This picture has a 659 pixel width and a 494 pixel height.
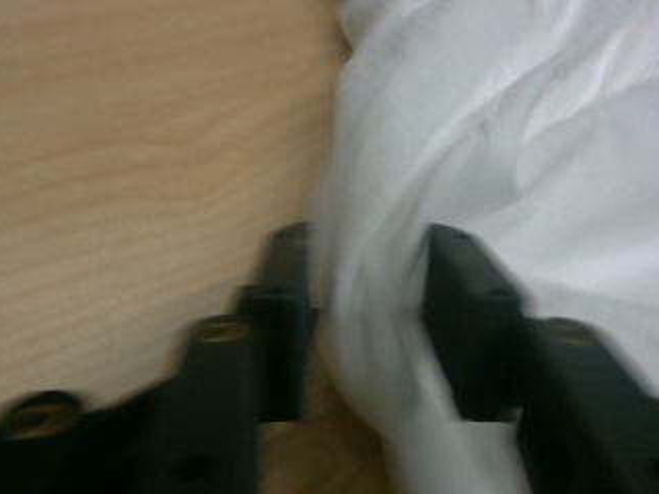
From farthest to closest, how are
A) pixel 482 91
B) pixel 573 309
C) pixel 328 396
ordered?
pixel 482 91 → pixel 573 309 → pixel 328 396

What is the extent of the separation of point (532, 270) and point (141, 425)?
13.1 centimetres

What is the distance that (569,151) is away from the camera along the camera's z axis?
0.178 meters

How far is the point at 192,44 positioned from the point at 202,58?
10 millimetres

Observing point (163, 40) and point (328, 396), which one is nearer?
point (328, 396)

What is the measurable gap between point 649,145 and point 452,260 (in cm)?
15.5

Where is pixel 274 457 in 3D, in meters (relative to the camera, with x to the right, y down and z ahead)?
(-0.015, 0.058, 0.122)

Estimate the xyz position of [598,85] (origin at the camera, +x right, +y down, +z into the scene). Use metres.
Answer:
(0.119, -0.072, 0.198)

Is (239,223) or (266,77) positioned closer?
(239,223)

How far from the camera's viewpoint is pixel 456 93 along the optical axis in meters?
0.173

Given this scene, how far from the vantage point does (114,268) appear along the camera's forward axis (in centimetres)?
14.2

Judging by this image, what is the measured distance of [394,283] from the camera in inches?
4.61

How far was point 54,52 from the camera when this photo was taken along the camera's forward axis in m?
0.182

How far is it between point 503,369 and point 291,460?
2.87 inches

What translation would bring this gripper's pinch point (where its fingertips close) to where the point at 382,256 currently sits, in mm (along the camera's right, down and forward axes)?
(5, -5, 11)

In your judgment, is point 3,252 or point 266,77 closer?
point 3,252

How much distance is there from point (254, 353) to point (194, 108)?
0.137 meters

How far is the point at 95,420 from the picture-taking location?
0.060m

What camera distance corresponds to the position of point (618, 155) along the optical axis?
18.2 centimetres

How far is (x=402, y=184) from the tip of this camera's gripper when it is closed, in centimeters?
4.6

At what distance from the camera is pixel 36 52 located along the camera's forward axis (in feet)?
0.595

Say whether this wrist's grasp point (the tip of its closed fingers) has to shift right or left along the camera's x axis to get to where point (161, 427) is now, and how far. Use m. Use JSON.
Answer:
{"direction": "left", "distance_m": 0.029}

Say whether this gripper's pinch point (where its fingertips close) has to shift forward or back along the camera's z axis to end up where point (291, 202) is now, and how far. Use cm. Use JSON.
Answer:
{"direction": "forward", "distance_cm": 4.8}

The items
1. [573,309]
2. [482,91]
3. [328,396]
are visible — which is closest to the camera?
[328,396]

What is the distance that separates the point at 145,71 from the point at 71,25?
0.140ft

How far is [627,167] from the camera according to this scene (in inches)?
7.08

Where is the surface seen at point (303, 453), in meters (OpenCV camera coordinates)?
(-0.007, 0.058, 0.124)
